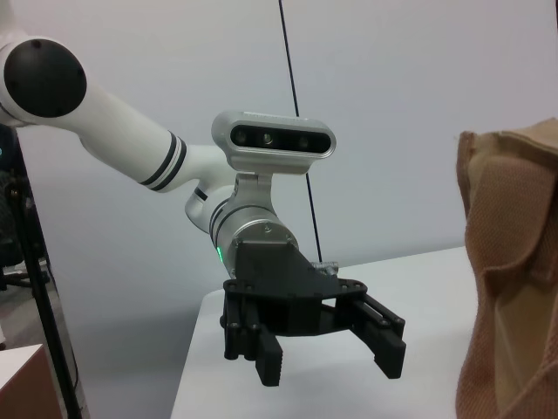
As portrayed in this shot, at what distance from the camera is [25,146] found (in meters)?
0.798

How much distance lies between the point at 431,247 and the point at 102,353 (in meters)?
0.559

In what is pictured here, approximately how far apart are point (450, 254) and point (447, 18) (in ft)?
1.156

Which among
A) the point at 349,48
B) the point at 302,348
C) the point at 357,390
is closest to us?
the point at 357,390

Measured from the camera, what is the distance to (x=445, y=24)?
788mm

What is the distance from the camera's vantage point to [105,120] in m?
0.465

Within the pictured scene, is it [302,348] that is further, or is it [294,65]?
[294,65]

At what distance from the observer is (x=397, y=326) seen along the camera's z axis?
34.7 centimetres

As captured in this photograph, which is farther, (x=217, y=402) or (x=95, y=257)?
(x=95, y=257)

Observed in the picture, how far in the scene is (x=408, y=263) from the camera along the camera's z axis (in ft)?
2.662

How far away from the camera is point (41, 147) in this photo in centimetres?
80.0

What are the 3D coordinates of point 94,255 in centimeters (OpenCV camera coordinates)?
(-29.9, 7.0, 83.5)

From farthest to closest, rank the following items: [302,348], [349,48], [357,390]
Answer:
[349,48]
[302,348]
[357,390]

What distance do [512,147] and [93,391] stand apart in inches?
31.60

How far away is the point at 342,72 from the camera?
80.0 centimetres

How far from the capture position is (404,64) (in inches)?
31.43

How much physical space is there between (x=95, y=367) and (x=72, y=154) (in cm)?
34.7

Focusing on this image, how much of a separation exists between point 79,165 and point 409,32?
534mm

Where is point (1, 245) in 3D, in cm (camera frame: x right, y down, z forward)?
(-109.8, 13.6, 206.5)

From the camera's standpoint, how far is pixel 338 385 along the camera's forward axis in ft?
1.739

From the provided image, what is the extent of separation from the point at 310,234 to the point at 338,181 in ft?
0.317

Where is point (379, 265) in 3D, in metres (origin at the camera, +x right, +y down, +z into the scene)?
(0.148, 0.086, 0.824)
